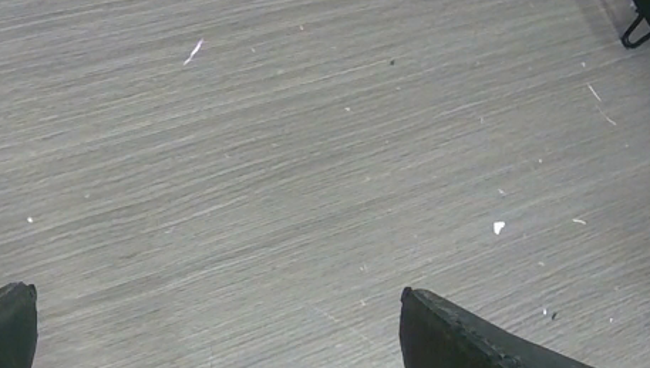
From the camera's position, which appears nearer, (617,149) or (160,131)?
(160,131)

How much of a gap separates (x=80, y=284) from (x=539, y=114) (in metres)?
0.353

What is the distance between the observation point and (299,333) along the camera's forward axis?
1.207ft

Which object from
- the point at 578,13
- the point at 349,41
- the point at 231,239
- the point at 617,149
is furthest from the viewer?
the point at 578,13

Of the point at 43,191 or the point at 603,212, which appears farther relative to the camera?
the point at 603,212

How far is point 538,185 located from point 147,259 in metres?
0.281

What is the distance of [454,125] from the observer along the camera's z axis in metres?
0.462

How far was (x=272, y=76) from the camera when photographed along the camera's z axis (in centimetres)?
43.0

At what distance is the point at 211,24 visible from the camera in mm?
431

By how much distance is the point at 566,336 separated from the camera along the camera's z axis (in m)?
0.426

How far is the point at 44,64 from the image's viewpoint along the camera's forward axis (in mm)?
379

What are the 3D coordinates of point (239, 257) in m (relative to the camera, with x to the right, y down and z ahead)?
(-0.053, 0.045, 0.373)

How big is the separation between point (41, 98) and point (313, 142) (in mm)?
179

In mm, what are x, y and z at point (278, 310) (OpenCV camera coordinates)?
(-29, 77, 369)

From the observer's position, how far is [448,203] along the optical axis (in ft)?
1.429

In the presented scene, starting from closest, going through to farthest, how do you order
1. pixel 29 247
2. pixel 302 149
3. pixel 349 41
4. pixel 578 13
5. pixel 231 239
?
pixel 29 247 → pixel 231 239 → pixel 302 149 → pixel 349 41 → pixel 578 13

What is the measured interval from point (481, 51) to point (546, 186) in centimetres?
11.3

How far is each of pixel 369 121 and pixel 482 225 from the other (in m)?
0.105

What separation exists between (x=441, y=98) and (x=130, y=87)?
0.730 ft

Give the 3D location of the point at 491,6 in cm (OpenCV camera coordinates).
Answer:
(12.7, -13.9, 51.8)

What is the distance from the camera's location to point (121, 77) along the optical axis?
0.393 meters

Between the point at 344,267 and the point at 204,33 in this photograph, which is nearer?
the point at 344,267

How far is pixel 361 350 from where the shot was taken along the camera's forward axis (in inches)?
14.82
